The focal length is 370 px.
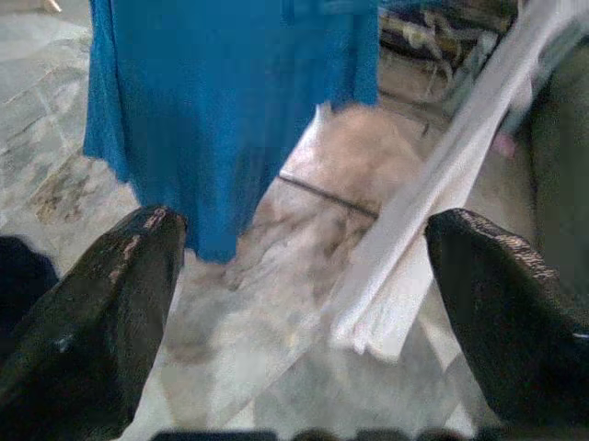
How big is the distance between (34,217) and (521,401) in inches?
43.90

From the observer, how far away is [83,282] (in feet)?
0.21

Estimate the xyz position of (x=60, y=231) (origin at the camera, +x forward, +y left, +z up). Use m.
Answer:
(0.923, 0.577, -0.038)

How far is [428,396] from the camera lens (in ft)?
2.67

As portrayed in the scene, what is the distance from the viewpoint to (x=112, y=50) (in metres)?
0.43

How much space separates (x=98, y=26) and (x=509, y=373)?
1.610ft

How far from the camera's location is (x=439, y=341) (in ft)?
2.96

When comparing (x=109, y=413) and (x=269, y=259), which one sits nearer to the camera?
(x=109, y=413)

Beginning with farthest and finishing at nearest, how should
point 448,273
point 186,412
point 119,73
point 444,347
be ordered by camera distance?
point 444,347, point 186,412, point 119,73, point 448,273

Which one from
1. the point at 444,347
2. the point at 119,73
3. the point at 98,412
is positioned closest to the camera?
the point at 98,412

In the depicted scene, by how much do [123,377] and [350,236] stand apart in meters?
1.02

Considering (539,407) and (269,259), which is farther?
(269,259)

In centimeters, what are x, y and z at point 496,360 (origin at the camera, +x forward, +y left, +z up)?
(7.3, -3.9, -2.8)

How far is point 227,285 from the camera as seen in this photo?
0.90 metres

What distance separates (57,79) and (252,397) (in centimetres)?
127.5

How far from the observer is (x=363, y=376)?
32.22 inches

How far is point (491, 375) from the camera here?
0.07 meters

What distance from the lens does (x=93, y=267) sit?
0.07 meters

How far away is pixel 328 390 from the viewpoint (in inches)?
30.99

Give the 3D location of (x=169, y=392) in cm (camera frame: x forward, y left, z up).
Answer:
(73.5, 24.4, -34.8)

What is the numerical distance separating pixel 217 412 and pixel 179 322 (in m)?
0.21

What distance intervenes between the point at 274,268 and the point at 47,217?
590 mm

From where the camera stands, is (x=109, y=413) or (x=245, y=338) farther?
(x=245, y=338)
